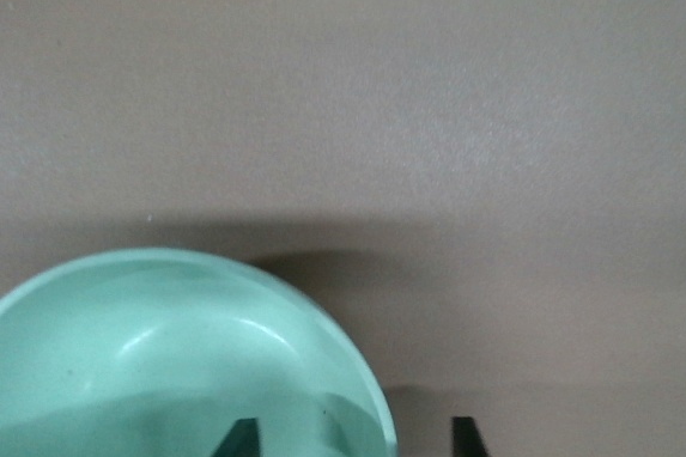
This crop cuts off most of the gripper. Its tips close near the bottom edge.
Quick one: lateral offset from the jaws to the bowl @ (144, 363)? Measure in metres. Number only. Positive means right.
-0.081
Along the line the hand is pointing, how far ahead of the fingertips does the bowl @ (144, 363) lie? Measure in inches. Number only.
0.6
